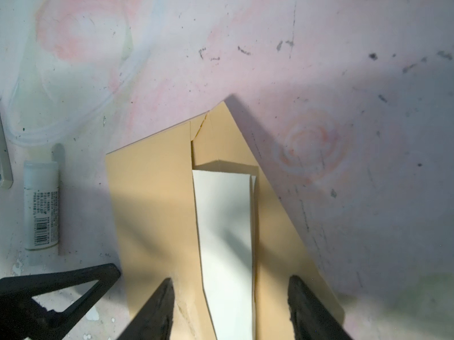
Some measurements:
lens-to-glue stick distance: 19cm
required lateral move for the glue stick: left
